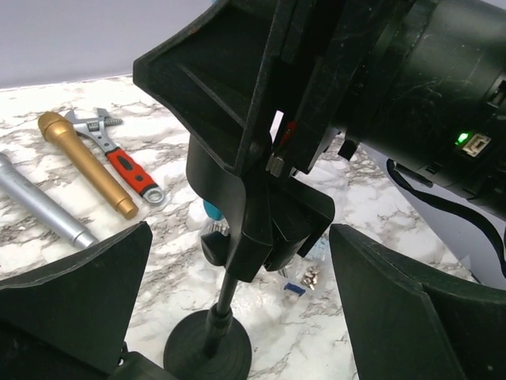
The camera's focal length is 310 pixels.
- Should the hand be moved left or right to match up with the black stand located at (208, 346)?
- To grasp the black stand, the jaws have to slide left.
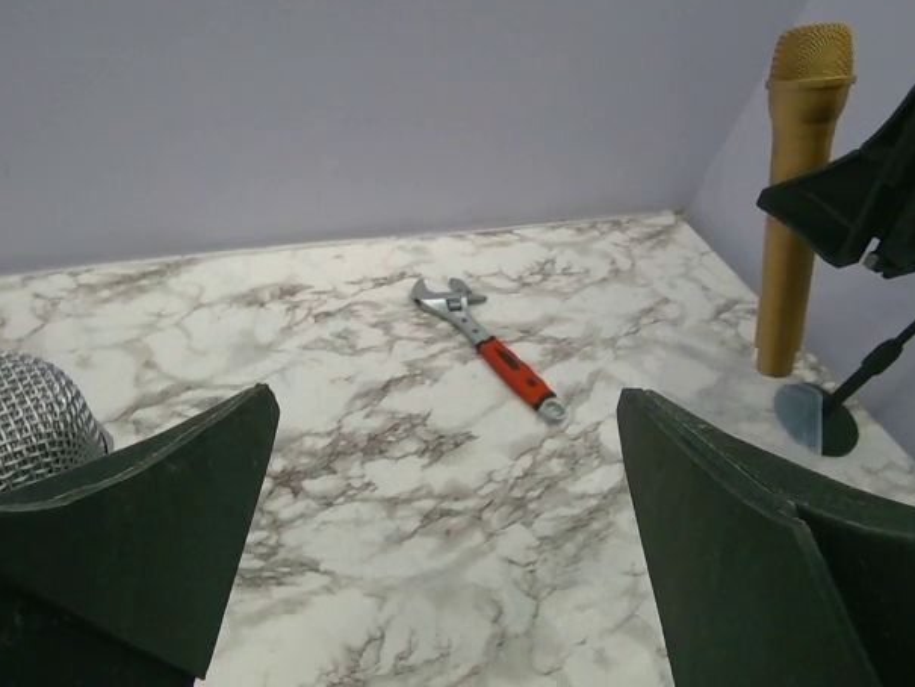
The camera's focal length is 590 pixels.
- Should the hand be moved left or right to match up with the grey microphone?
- To grasp the grey microphone, the jaws have to slide left.
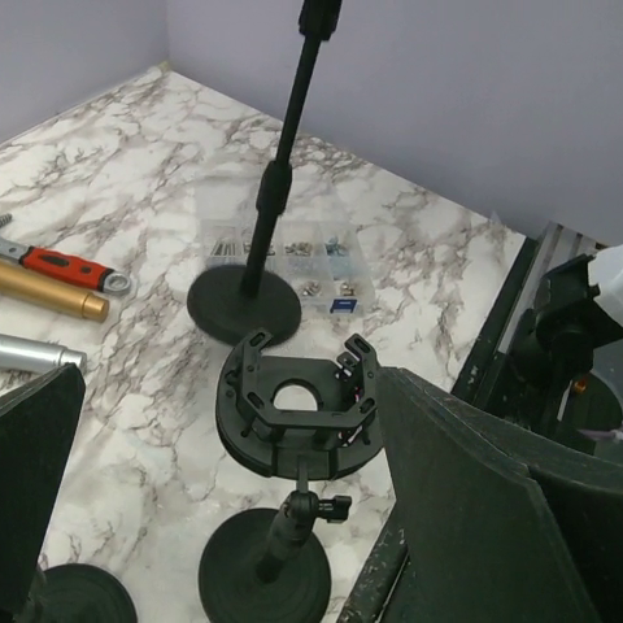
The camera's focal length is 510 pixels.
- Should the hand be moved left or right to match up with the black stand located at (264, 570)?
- To grasp the black stand located at (264, 570), the jaws have to slide right.
